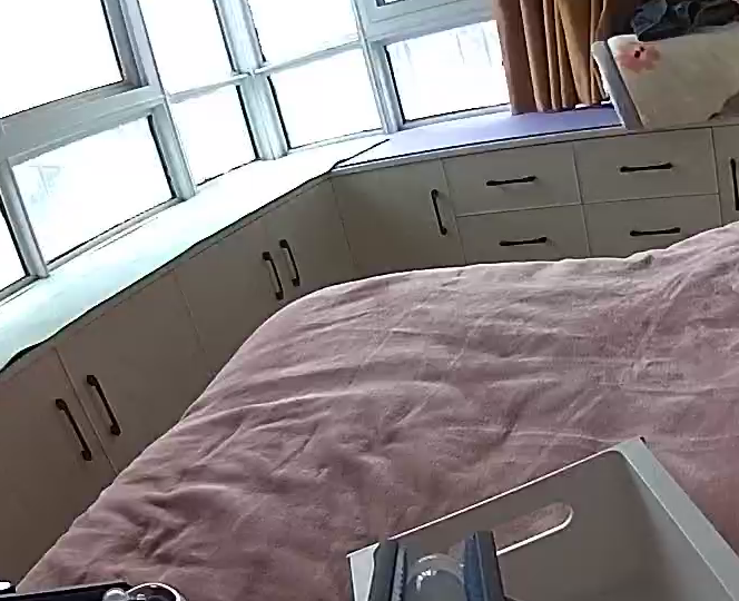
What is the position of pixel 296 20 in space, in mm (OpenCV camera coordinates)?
(-301, -1103, 2530)

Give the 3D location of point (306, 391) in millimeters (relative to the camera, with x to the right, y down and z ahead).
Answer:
(-71, 101, 761)

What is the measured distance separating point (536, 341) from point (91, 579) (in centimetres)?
50.2

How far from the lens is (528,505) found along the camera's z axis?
0.379 meters

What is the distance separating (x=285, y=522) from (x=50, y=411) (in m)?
0.757

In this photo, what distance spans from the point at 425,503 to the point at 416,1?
83.25 inches

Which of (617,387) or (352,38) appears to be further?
(352,38)

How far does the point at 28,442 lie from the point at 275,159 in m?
1.768

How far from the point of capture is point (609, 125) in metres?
1.607

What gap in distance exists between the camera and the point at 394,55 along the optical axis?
7.939ft

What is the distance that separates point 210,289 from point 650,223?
42.75 inches

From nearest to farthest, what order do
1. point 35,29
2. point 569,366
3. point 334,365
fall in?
point 569,366 → point 334,365 → point 35,29

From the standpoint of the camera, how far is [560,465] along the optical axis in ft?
1.701

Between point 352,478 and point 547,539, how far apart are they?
0.238m

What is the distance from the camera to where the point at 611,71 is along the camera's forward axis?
4.987ft

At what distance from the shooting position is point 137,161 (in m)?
2.219

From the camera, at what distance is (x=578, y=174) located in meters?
1.669

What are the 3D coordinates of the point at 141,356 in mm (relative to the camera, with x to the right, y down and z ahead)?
(-462, 105, 1330)

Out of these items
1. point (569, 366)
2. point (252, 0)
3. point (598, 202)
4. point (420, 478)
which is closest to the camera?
point (420, 478)

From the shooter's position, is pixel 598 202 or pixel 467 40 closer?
pixel 598 202

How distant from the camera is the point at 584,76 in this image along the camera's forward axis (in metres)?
1.926

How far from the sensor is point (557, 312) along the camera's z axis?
2.440 feet

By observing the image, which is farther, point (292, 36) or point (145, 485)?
point (292, 36)
